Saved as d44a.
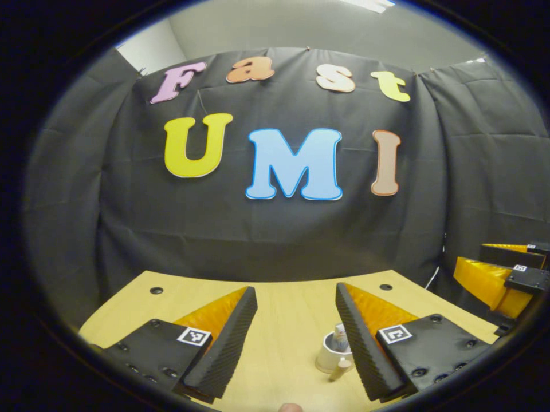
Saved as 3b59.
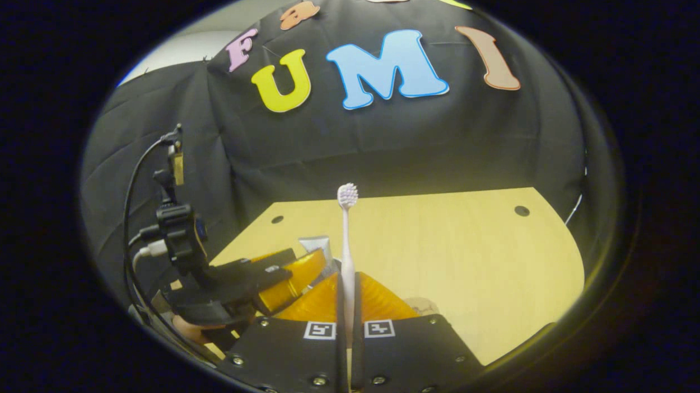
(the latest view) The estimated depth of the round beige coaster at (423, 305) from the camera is 22.8 centimetres.
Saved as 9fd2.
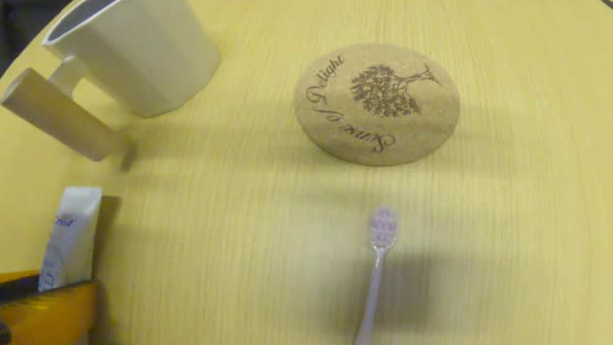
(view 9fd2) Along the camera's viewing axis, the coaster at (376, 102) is 16.0 centimetres out.
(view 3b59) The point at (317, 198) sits 84.7 centimetres from the camera.
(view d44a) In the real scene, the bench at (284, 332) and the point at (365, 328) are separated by 48.1 centimetres, point to point.
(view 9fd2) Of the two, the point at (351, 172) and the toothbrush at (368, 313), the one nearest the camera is the toothbrush at (368, 313).
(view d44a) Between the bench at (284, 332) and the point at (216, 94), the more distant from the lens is the point at (216, 94).
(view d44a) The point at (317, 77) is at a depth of 56.1 centimetres.
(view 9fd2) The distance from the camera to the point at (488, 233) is 13.1 centimetres.
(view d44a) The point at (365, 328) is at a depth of 6.4 centimetres.
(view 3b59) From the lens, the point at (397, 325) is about 6.0 centimetres away.
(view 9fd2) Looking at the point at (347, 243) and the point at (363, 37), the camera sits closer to the point at (347, 243).
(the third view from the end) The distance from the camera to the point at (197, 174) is 60.8 centimetres.
